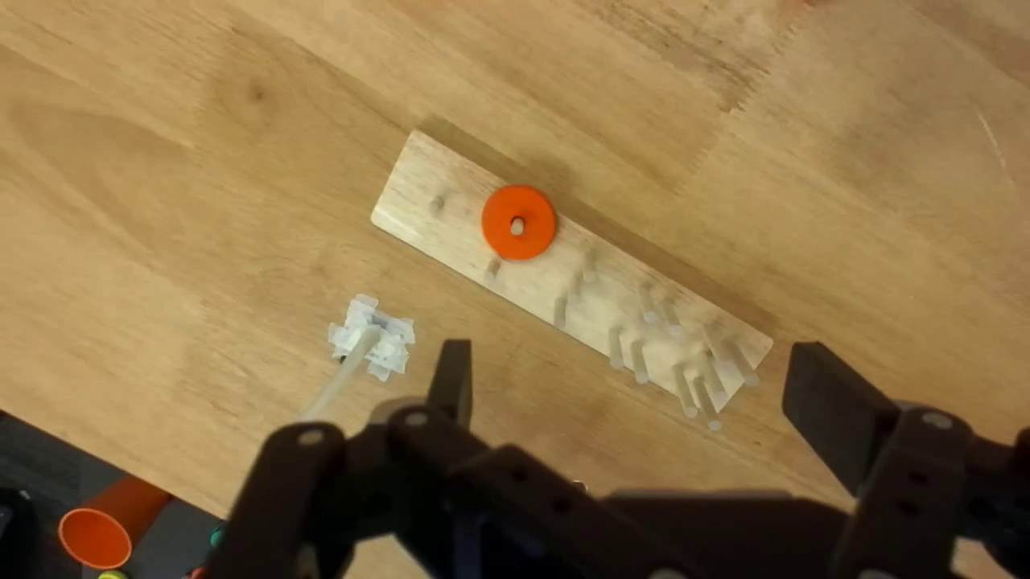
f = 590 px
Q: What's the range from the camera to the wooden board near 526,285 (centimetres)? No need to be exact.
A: 31 cm.
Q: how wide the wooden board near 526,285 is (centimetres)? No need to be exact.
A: 5 cm.
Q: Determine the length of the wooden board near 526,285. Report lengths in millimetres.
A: 216 mm.
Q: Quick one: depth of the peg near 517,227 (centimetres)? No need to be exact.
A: 28 cm.
